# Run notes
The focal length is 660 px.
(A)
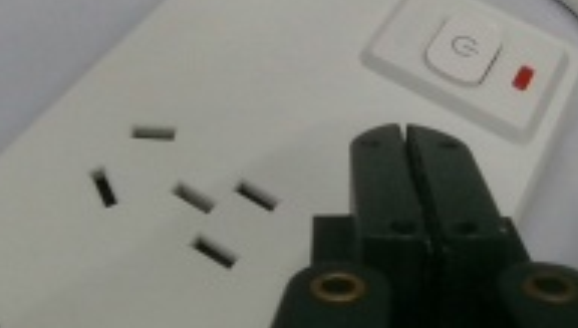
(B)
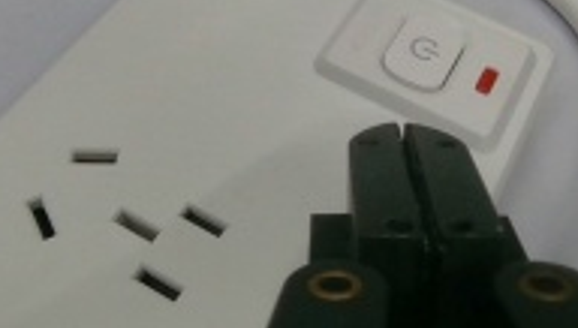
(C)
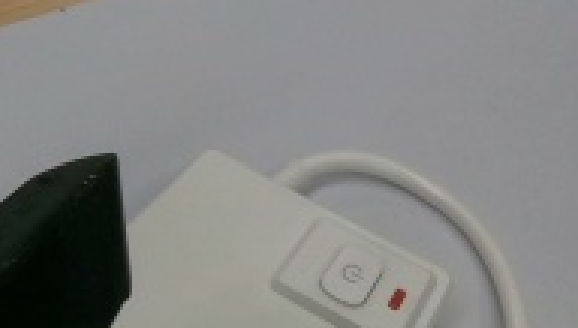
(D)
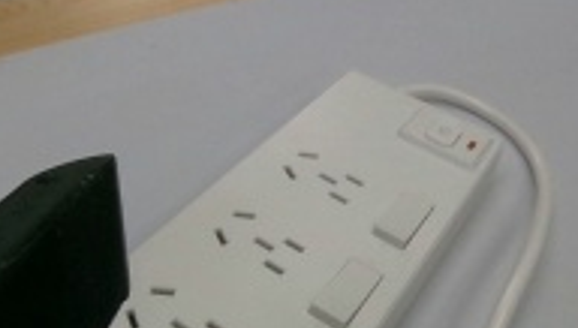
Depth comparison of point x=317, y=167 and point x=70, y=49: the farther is point x=70, y=49.
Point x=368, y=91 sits 31.4 cm from the camera.
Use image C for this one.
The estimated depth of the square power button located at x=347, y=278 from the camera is 17.5 cm.
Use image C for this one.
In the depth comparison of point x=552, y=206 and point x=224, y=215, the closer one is point x=224, y=215.
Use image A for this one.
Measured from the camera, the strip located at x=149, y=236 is 11.3 cm away.
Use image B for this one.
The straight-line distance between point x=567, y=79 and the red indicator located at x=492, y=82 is 4.4 cm.
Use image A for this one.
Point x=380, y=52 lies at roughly 13.3 cm from the camera.
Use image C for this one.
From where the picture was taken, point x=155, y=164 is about 23.0 cm away.
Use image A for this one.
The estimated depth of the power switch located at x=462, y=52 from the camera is 13.3 cm.
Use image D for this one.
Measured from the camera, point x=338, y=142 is 28.3 cm away.
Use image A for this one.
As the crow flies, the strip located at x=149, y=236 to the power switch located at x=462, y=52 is 7.2 cm.
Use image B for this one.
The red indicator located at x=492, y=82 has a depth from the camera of 12.5 cm.
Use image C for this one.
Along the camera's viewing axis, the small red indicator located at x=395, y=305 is 17.1 cm out.
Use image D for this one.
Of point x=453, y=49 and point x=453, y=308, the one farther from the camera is point x=453, y=49.
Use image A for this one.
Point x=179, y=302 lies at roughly 10.7 cm from the camera.
